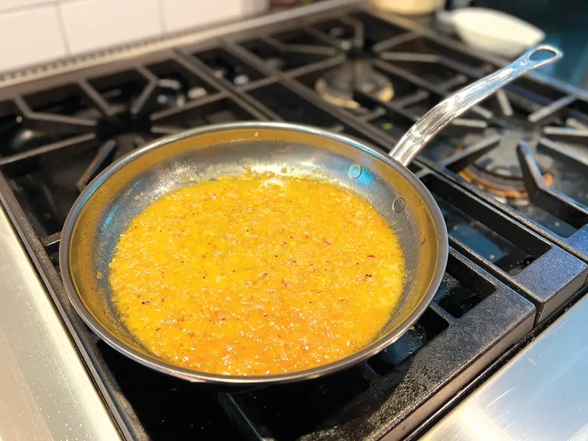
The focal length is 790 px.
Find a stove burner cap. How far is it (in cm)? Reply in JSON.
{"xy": [506, 168], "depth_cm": 74.2}
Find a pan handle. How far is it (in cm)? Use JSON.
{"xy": [466, 102], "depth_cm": 67.0}
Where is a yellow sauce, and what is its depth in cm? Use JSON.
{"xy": [256, 274], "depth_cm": 59.7}
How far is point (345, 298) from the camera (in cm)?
58.1
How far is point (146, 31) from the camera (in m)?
0.916
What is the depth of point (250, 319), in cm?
56.2
